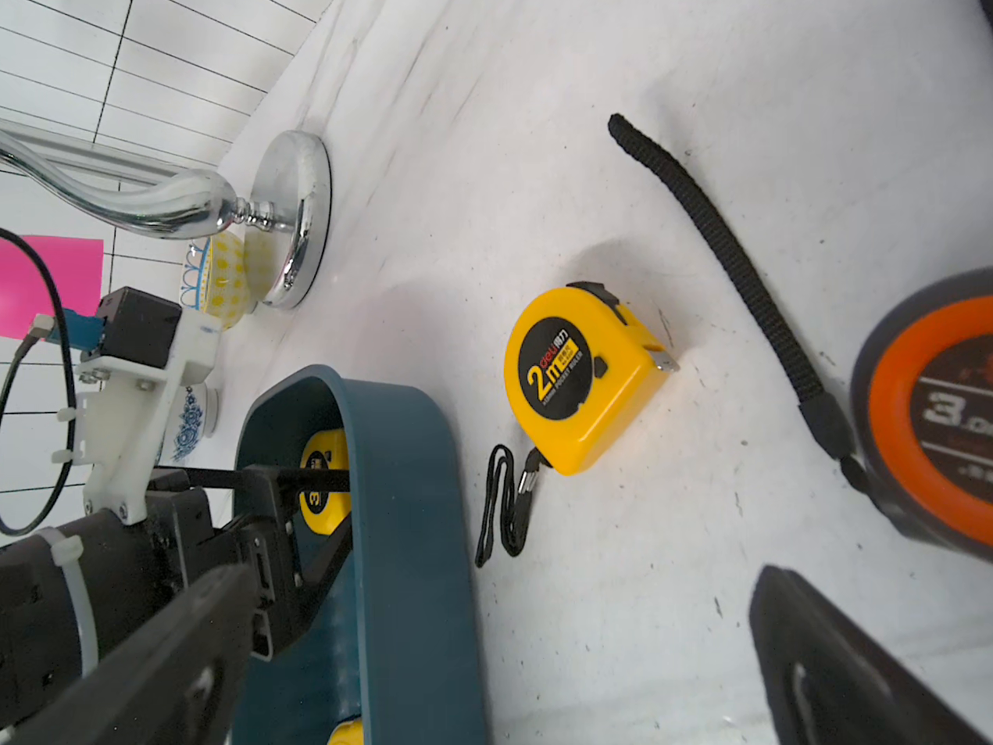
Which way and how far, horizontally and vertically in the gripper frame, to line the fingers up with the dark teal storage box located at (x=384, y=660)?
It's 4.7 cm to the left and 12.3 cm down in the gripper's frame.
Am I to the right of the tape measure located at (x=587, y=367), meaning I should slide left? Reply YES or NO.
NO
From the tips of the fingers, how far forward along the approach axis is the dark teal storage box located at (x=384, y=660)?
6.2 cm from the fingertips.
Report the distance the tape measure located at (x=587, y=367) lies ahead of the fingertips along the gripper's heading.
9.2 cm in the pointing direction.
